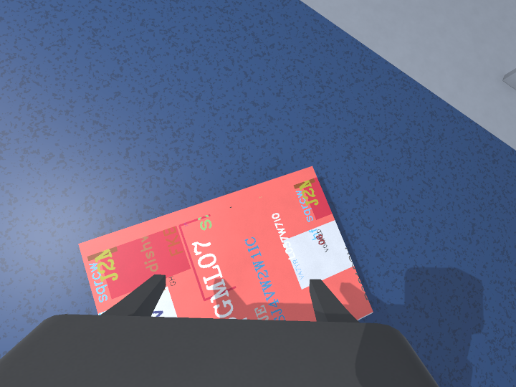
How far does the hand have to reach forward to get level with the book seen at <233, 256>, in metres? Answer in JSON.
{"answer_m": 0.063}
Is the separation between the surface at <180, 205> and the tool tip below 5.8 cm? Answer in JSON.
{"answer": false}
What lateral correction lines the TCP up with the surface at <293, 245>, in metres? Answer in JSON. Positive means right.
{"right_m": 0.039}
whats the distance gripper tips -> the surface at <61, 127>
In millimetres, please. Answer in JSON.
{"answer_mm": 209}
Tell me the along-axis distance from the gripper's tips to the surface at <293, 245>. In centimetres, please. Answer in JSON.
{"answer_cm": 7.5}
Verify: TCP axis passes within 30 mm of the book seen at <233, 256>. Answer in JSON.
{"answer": true}
